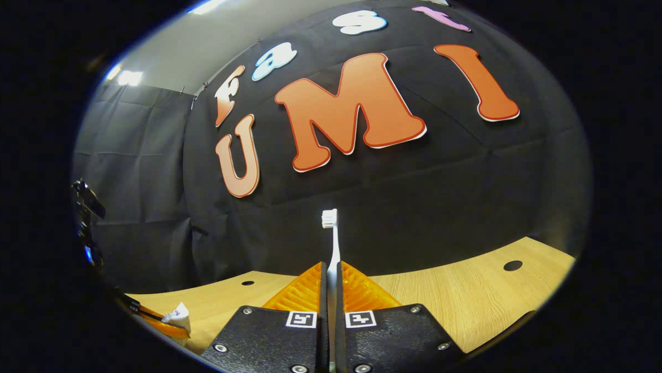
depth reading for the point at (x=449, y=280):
29.3 centimetres
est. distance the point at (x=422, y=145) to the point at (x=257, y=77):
67.4 centimetres
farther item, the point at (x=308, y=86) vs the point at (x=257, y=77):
The point at (x=257, y=77)
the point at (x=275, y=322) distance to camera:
5.4 centimetres
